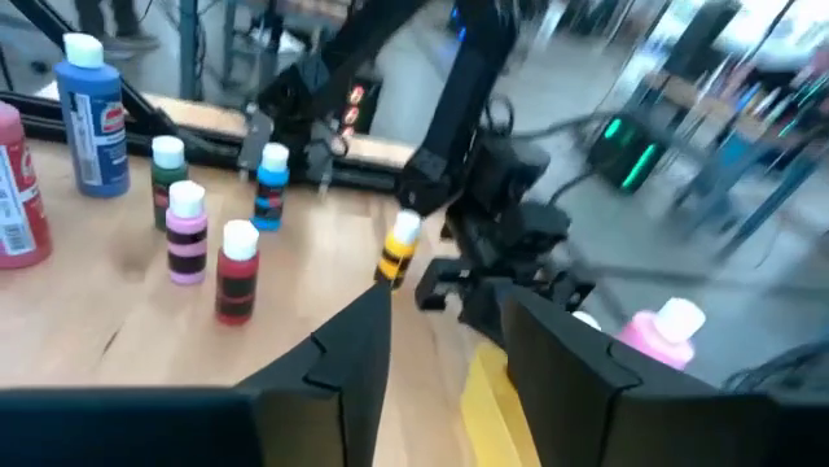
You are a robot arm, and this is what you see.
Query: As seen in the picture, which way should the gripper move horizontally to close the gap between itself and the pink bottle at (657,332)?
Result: right
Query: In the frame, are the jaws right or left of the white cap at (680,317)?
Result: left
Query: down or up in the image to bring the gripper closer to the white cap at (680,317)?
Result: down
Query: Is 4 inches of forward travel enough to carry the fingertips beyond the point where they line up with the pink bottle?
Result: no
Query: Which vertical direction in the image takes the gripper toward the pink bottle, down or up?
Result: down
